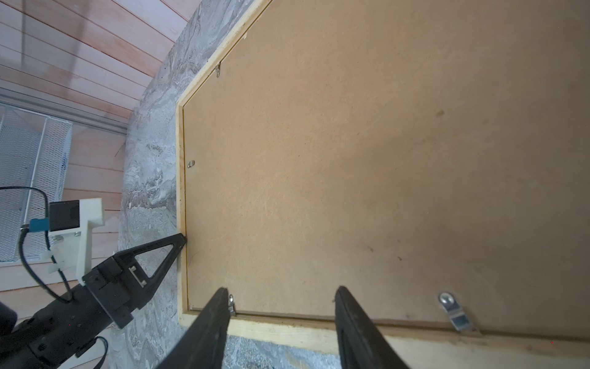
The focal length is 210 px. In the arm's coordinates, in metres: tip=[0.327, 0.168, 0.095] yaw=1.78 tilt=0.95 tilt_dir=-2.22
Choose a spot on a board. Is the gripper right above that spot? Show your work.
Board: pixel (429, 97)
Going straight down, the gripper lands at: (346, 272)
Error right in the picture ≈ 0.060 m
Error up in the picture ≈ 0.103 m
Picture right, in the arm's axes = (cos(yaw), sin(yaw)) = (cos(1.78), sin(1.78)) = (-0.208, 0.978)
Picture up, in the arm's axes = (-sin(yaw), cos(yaw)) = (-0.978, -0.208)
Move = error right × picture right + error up × picture up = 0.060 × (-0.208, 0.978) + 0.103 × (-0.978, -0.208) = (-0.113, 0.037) m
Goal = tip + move = (0.327, 0.168) + (-0.113, 0.037) = (0.214, 0.205) m
Distance to move = √((-0.113)² + 0.037²) = 0.119 m
Lined up (within 0.02 m)? 0.119 ≥ 0.02, so no
